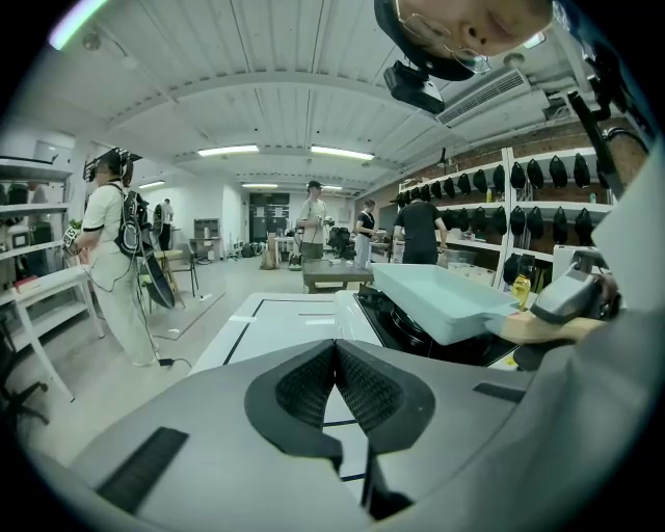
(1) Which sits closer to the camera, pixel (380, 145) or pixel (467, 171), in this frame?
Solution: Pixel (467, 171)
(2) Which sits closer to the camera, pixel (400, 255) or pixel (212, 297), in this frame?
Solution: Pixel (212, 297)
(3) Which sits closer to the camera, pixel (210, 164) or pixel (228, 298), in this frame?
Solution: Pixel (228, 298)
(4) Please tell me the depth of pixel (471, 248) as seen from the camera. Measure in feet.
Solution: 6.3 ft
